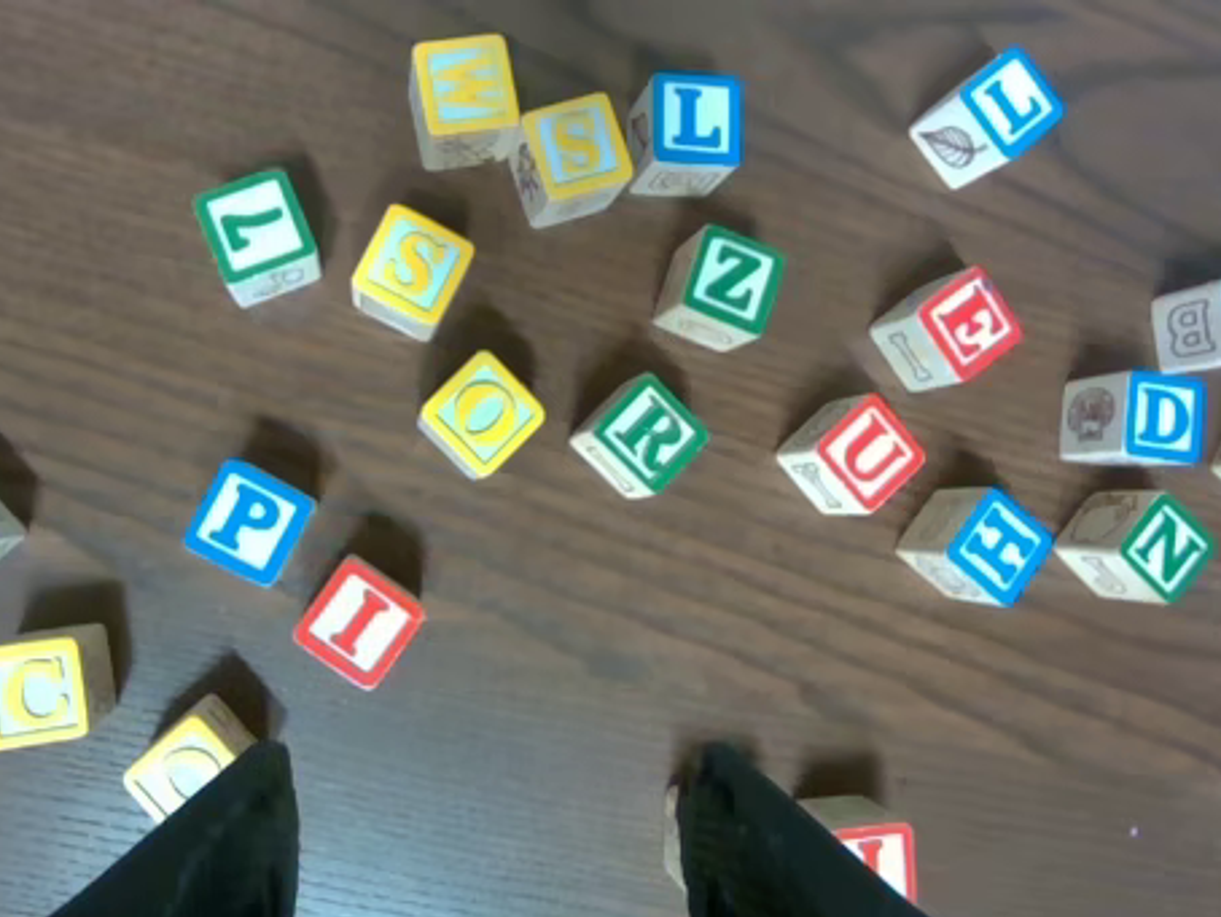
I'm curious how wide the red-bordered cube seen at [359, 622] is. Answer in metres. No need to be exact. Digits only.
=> 0.03
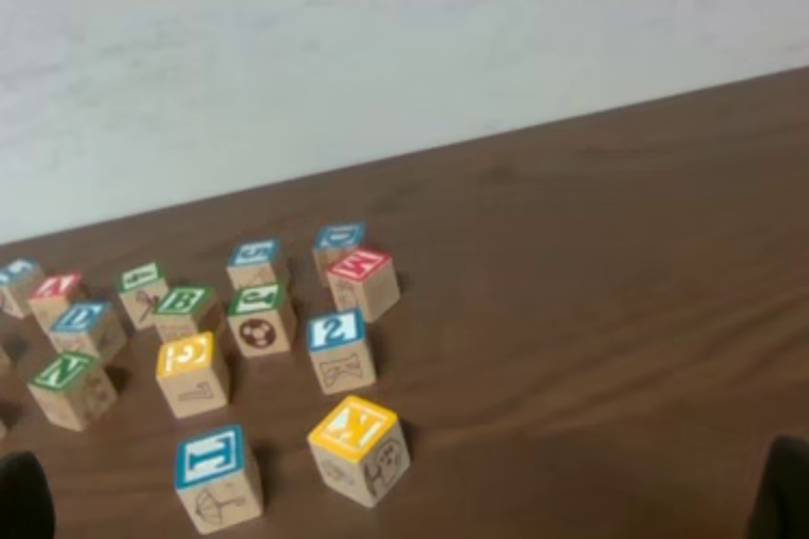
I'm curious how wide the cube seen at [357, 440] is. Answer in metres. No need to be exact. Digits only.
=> 0.04
